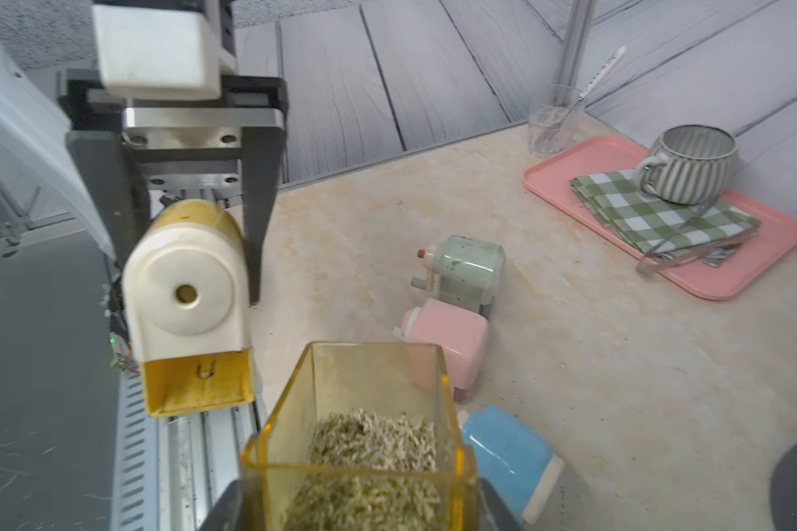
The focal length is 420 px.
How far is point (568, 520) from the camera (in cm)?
33.6
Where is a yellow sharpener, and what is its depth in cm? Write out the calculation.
Position in the image: (186, 290)
Endpoints: (125, 314), (248, 299)
Size in the image = √((248 - 125)² + (314 - 299)²) = 124 px
True size ≈ 4.8 cm
Depth = focal length · true size / size in the image = 420 · 4.8 / 124 = 16.3 cm
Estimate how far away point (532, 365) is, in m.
0.430
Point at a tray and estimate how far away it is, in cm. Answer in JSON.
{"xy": [602, 155], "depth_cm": 66.3}
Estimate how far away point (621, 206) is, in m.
0.563
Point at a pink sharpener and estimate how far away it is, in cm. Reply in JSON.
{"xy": [440, 324], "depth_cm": 38.1}
